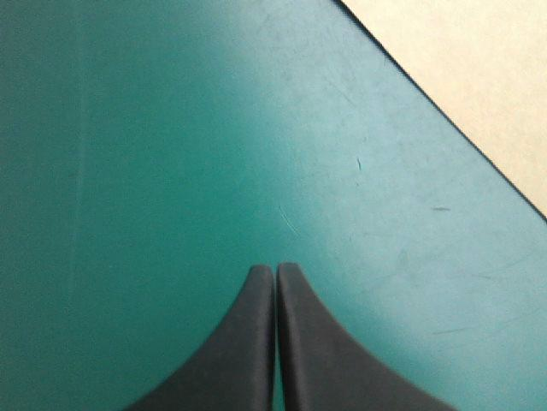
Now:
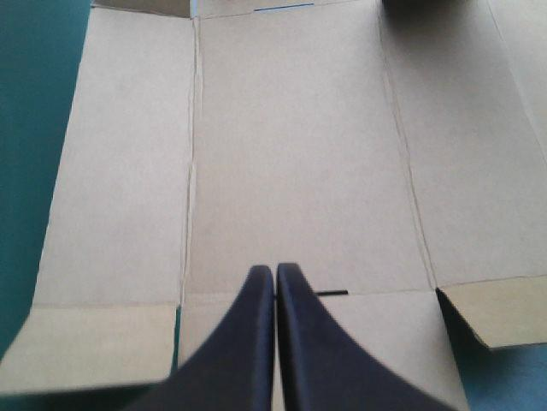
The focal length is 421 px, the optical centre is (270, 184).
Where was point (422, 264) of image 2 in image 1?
out of view
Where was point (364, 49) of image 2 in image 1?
out of view
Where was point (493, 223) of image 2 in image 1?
out of view
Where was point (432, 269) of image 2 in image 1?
out of view
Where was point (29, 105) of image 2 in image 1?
out of view
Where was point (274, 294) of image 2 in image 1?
on the gripper
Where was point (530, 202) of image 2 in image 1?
out of view
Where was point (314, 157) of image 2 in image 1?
out of view
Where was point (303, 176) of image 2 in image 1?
out of view
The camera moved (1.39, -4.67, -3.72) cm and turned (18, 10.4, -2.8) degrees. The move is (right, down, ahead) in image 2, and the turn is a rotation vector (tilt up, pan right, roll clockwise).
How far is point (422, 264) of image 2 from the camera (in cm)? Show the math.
Match in image 1: out of view, so can't triangulate
Depth ≈ 32.3 cm
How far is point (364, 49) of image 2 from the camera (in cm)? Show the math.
Match in image 1: out of view, so can't triangulate
Depth ≈ 46.3 cm
